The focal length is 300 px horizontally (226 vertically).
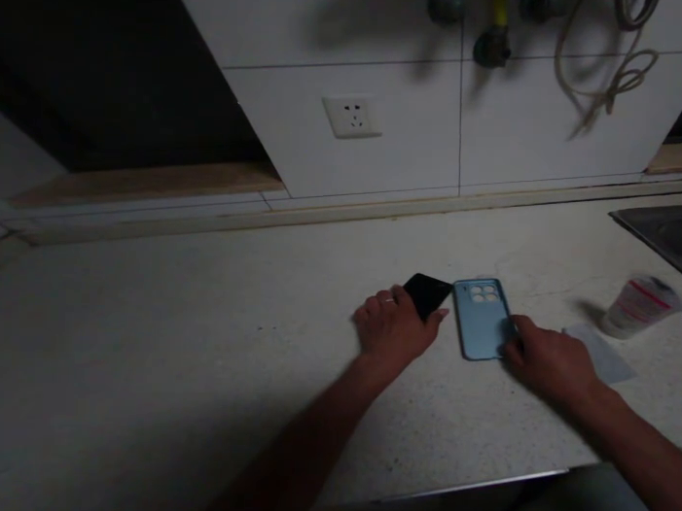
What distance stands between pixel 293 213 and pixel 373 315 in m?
0.398

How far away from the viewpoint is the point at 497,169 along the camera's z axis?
571mm

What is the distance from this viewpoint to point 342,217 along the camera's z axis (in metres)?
0.708

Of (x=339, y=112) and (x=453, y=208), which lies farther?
(x=453, y=208)

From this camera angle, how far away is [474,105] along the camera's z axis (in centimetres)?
47.6

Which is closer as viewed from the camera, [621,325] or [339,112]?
[621,325]

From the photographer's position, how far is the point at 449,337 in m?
0.410

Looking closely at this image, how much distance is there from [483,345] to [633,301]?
20.4 cm

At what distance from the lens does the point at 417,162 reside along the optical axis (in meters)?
0.591

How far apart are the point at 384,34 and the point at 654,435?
71.6 centimetres

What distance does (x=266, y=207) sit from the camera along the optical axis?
0.730 m

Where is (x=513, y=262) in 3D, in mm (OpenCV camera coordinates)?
(314, 21, 504)

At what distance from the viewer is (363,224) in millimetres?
684

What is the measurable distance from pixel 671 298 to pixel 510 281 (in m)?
0.239

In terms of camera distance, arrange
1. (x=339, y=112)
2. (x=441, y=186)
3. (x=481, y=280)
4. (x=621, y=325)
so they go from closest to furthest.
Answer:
(x=621, y=325)
(x=481, y=280)
(x=339, y=112)
(x=441, y=186)

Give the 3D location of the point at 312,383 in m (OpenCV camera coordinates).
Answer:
(-0.029, 0.212, 0.432)

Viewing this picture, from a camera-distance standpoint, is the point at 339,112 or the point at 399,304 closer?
the point at 399,304

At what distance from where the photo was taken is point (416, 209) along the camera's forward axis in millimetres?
667

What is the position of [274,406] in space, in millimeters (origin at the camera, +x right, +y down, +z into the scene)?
(-69, 235, 421)

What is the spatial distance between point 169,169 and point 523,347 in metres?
0.829

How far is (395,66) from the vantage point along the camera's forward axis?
1.469 feet

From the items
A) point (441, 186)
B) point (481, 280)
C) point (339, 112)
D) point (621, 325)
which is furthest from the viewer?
point (441, 186)

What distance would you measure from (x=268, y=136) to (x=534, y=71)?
48.8 cm
